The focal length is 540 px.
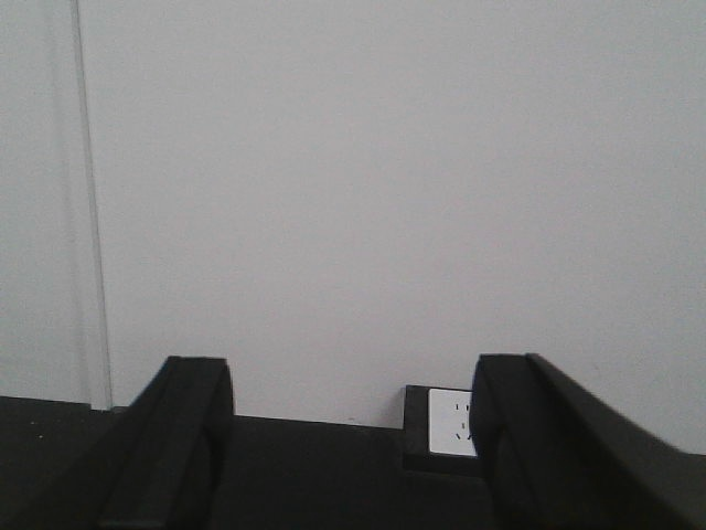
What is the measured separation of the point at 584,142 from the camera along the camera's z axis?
25.79 inches

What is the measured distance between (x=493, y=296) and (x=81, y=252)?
55.4cm

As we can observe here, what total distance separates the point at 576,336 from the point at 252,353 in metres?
0.432

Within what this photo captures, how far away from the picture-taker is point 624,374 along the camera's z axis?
71.3 centimetres

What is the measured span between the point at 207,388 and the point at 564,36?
0.651 meters

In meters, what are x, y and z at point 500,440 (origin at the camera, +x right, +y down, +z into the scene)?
(0.025, 0.033, 0.096)

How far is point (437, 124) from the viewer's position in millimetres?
666

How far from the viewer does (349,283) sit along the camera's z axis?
72.2 centimetres

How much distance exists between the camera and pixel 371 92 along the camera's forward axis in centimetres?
66.5

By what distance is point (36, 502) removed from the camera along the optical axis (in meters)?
0.071

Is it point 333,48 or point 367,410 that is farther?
point 367,410

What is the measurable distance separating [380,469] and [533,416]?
0.628 metres

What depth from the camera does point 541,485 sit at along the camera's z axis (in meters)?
0.078

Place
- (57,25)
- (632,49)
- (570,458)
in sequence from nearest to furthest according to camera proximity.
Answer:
1. (570,458)
2. (632,49)
3. (57,25)

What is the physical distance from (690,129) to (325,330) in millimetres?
505

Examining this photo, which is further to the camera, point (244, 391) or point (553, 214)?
point (244, 391)

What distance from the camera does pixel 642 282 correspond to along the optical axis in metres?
0.684

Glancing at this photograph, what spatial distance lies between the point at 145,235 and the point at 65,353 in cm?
21.9

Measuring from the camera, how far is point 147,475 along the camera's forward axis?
7.9 cm

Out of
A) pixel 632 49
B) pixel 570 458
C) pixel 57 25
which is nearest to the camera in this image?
pixel 570 458

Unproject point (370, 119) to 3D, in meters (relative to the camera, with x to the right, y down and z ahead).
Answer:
(0.020, -0.158, 0.673)

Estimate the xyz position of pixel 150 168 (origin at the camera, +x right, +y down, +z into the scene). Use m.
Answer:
(-0.264, -0.104, 0.712)

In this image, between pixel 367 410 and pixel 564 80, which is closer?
pixel 564 80
